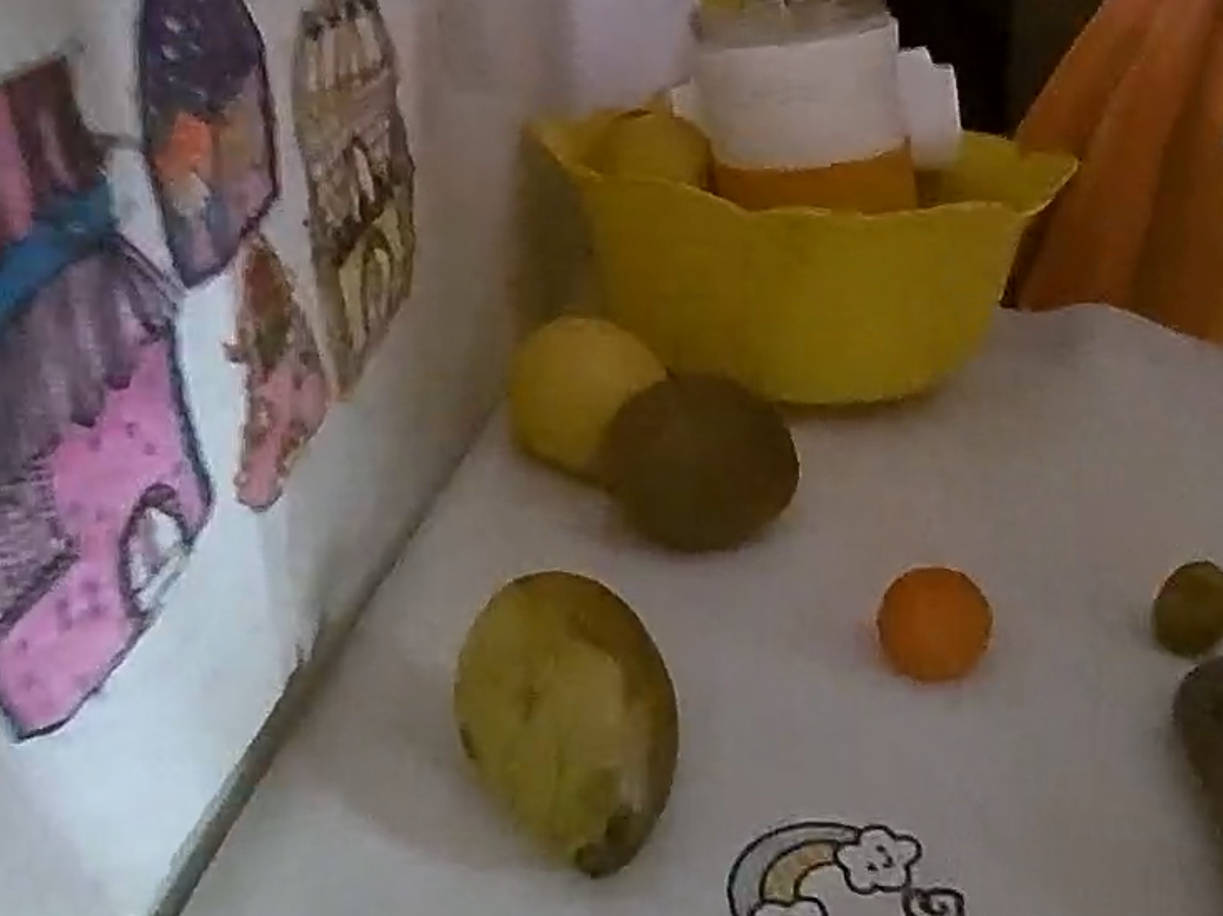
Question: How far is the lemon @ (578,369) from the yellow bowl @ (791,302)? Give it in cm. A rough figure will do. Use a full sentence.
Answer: The direct distance between the lemon @ (578,369) and the yellow bowl @ (791,302) works out to 8 cm.

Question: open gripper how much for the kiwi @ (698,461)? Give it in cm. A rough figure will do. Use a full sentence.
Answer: In reality, the kiwi @ (698,461) is 6 cm wide.

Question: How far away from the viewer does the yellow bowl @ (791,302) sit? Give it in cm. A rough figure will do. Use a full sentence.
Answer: From where the picture was taken, the yellow bowl @ (791,302) is about 43 cm away.

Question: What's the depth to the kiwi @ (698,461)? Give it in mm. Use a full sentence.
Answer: The kiwi @ (698,461) has a depth from the camera of 379 mm.

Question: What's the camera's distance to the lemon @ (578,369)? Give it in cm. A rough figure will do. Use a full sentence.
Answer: The lemon @ (578,369) appears at a camera distance of 42 cm.

